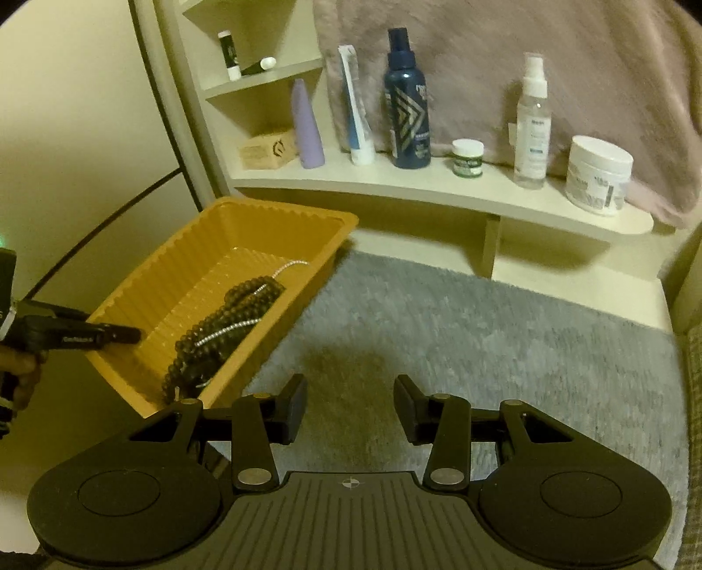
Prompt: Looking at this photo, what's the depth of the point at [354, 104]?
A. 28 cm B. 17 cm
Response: A

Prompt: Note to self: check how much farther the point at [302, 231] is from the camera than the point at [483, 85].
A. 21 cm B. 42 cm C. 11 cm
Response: C

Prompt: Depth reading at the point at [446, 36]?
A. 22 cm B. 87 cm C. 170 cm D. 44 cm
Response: A

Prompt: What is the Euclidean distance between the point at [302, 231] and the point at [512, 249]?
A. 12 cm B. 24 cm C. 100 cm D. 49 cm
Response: B

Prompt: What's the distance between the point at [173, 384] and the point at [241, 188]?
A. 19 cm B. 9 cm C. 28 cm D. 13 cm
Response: C

